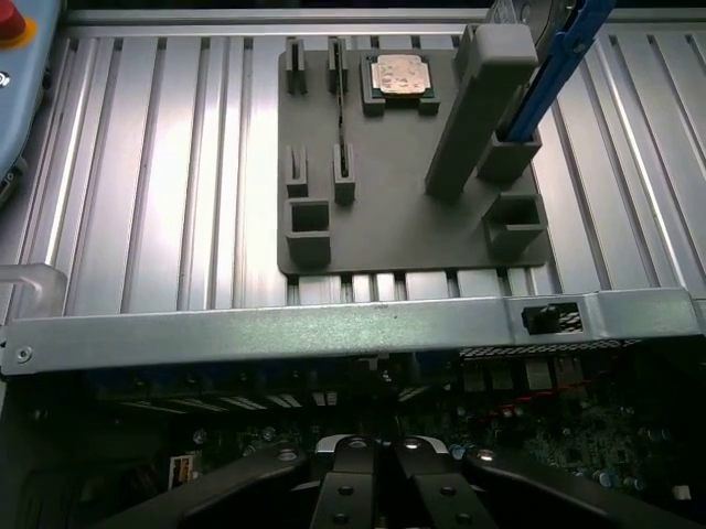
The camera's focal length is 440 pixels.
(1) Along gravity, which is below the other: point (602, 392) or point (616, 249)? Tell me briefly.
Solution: It's point (616, 249).
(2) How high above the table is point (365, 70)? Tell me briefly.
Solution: Its height is 1.6 centimetres.
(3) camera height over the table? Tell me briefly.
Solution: The camera is at 30.3 centimetres.
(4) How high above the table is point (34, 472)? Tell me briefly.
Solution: Its height is 14.3 centimetres.
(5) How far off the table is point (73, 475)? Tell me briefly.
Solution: It's 11.9 centimetres up.
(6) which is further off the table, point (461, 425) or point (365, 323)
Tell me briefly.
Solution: It's point (365, 323).
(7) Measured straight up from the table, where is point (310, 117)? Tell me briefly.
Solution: Its height is 0.0 centimetres.
